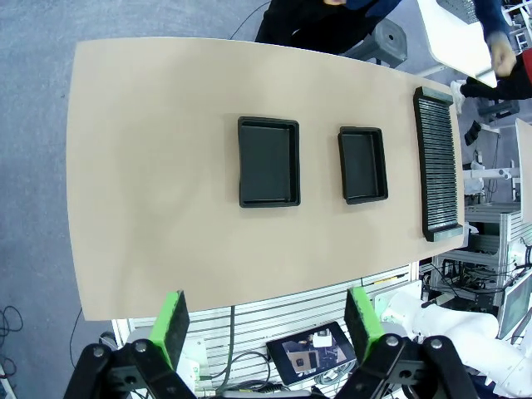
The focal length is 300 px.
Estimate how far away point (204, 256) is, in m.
0.611
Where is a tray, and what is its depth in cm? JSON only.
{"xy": [268, 141], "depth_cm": 65.6}
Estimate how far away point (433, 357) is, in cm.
8.1
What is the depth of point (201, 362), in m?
0.734
